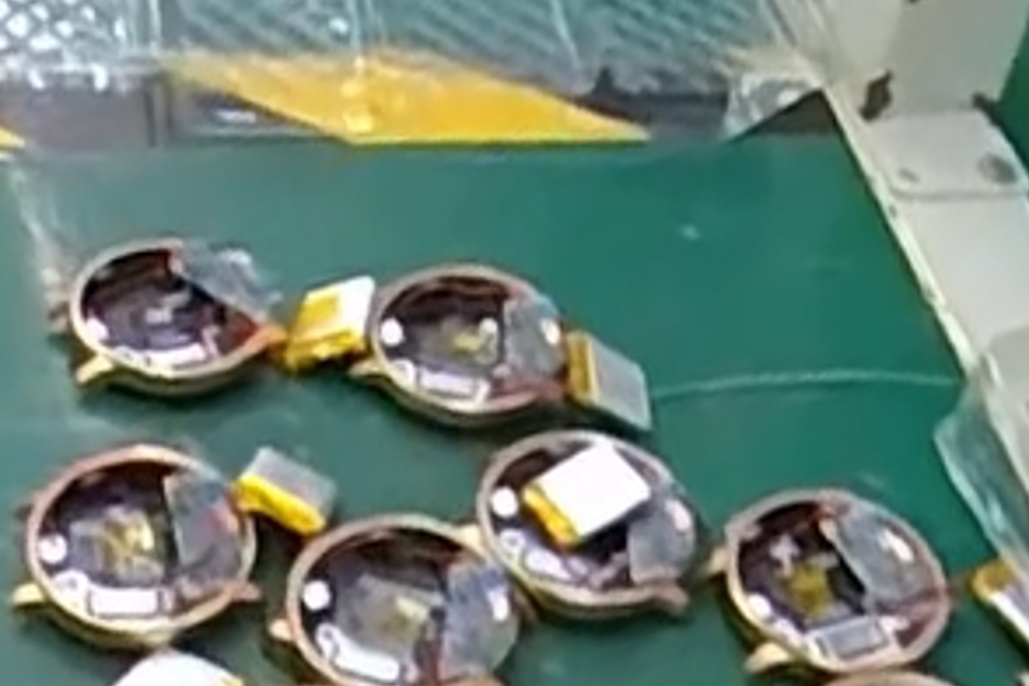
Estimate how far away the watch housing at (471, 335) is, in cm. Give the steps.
Endpoints: (350, 367), (566, 366)
True size ≈ 4.8 cm
Size in pixels = √((566 − 350)² + (367 − 366)²) = 216 px
Focal length ≈ 2010 px
Distance = focal length × true size / size in pixels = 2010 × 4.8 / 216 = 44.7 cm
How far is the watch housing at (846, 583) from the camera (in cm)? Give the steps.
Endpoints: (712, 574), (946, 574)
True size ≈ 4.7 cm
Size in pixels = 946 − 712 = 234 px
Distance = focal length × true size / size in pixels = 2010 × 4.7 / 234 = 40.4 cm
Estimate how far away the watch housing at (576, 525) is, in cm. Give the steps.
Endpoints: (476, 525), (702, 525)
True size ≈ 4.6 cm
Size in pixels = 702 − 476 = 226 px
Distance = focal length × true size / size in pixels = 2010 × 4.6 / 226 = 40.9 cm
